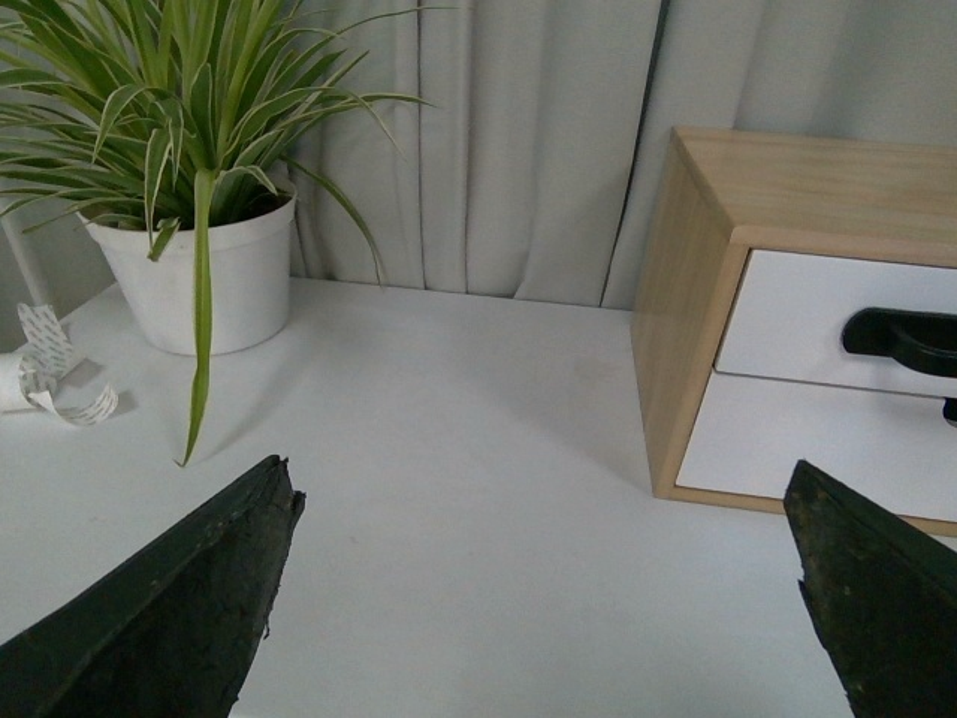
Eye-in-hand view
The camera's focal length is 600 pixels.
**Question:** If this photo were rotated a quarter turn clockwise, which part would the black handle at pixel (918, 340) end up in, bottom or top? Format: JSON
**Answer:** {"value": "bottom"}

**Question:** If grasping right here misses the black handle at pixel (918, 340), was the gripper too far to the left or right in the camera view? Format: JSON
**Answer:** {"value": "left"}

